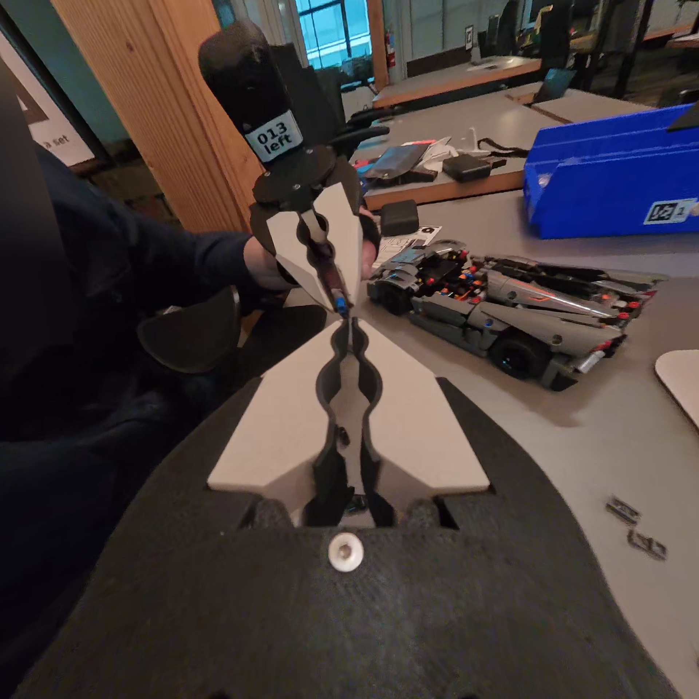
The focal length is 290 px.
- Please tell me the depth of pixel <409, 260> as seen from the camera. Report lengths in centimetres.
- 37.2 cm from the camera.
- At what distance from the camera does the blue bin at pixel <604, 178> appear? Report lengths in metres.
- It's about 0.363 m away.
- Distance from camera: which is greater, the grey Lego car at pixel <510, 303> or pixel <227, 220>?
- Farther: pixel <227, 220>
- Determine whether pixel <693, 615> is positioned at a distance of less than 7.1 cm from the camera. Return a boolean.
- false
